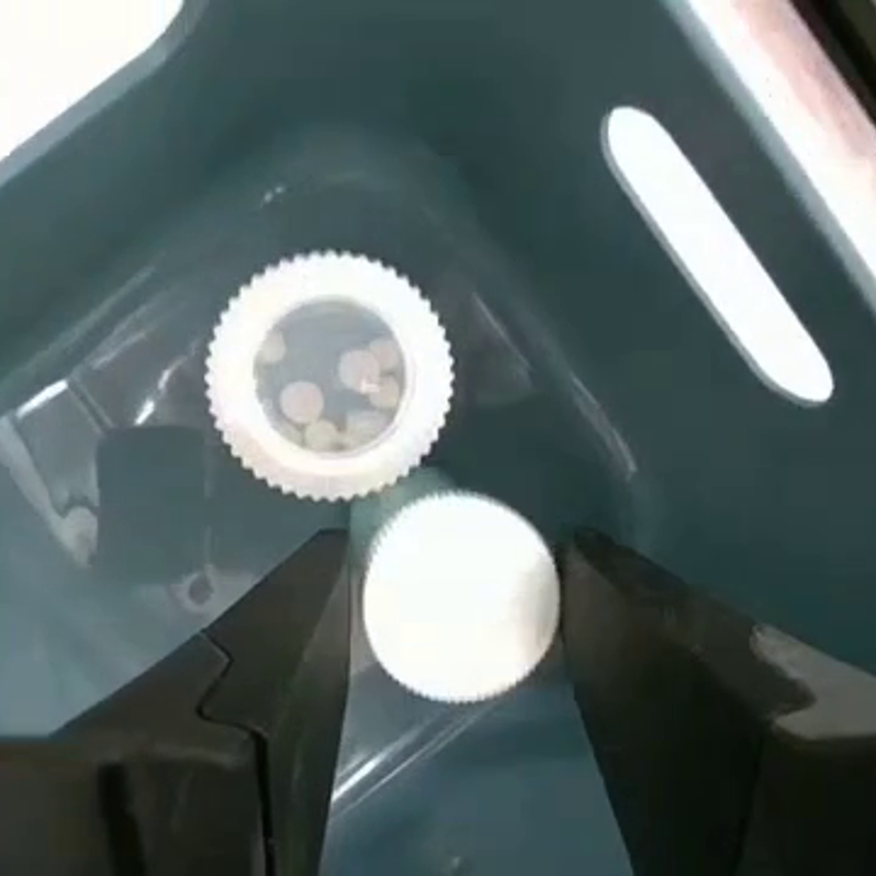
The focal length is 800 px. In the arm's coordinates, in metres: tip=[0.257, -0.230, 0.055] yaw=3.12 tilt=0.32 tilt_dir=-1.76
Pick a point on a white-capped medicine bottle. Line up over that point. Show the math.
White-capped medicine bottle: pixel (456, 604)
Where the gripper would land: (469, 572)
Gap right in the image ≈ -0.004 m
Gap up in the image ≈ 0.000 m
Image right, in the arm's axes = (cos(yaw), sin(yaw)) = (cos(3.12), sin(3.12)) = (-1.000, 0.022)
Image up, in the arm's axes = (-sin(yaw), cos(yaw)) = (-0.022, -1.000)
Move = gap right * image right + gap up * image up = -0.004 * (-1.000, 0.022) + 0.000 * (-0.022, -1.000) = (0.004, 0.000) m
Goal = tip + move = (0.257, -0.230) + (0.004, 0.000) = (0.261, -0.230) m
Distance to move = sqrt(0.004^2 + 0.000^2) = 0.004 m
Lined up already (within 0.02 m)? 0.004 < 0.02, so yes
